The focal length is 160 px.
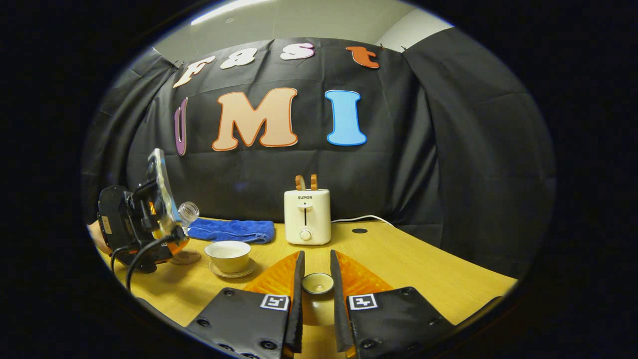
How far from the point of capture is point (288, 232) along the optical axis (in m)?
0.43

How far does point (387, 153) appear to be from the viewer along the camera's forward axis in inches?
25.39

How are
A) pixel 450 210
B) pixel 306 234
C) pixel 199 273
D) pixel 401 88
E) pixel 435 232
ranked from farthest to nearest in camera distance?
pixel 401 88, pixel 435 232, pixel 450 210, pixel 306 234, pixel 199 273

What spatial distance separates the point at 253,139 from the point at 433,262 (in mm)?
765

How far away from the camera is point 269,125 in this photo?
62.2cm

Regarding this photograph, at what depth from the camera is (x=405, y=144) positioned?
0.64 meters

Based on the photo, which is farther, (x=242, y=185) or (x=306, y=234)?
(x=242, y=185)

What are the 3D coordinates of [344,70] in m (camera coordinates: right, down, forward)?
(0.136, -0.701, 0.657)

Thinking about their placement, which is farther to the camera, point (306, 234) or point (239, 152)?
point (239, 152)

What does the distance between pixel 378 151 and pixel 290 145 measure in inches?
14.76

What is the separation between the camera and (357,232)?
0.54 m

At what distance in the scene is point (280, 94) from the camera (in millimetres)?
618

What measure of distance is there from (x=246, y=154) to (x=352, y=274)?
0.66m

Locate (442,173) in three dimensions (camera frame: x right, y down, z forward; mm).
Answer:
(546, -48, 551)

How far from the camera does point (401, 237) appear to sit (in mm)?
433

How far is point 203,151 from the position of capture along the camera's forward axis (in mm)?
595

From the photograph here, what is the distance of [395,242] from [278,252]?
1.085ft

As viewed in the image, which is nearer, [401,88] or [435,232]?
[435,232]

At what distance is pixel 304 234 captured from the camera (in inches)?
15.98

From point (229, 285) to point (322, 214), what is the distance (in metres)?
0.30

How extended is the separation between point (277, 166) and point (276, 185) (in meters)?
0.09

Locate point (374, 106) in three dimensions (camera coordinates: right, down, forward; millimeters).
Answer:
(264, -417, 656)

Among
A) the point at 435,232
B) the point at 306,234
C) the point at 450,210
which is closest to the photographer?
the point at 306,234
